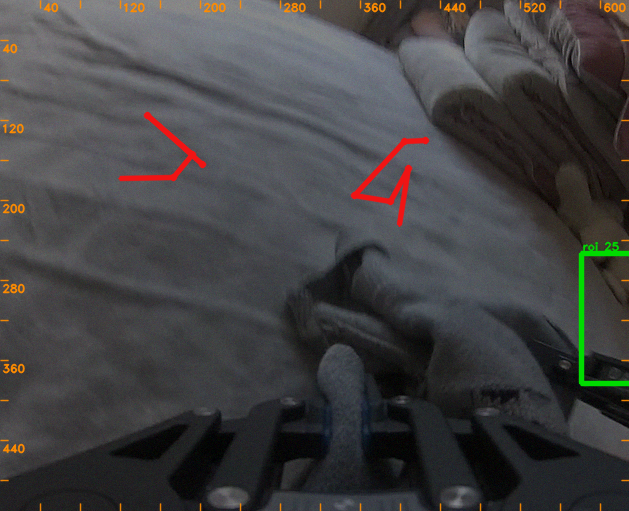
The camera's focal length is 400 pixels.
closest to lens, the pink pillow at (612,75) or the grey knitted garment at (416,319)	the grey knitted garment
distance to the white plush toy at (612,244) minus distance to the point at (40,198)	392 millimeters
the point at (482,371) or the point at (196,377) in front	the point at (482,371)
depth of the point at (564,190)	648 millimeters
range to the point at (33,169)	201 millimeters
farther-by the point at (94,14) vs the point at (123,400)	308 millimeters
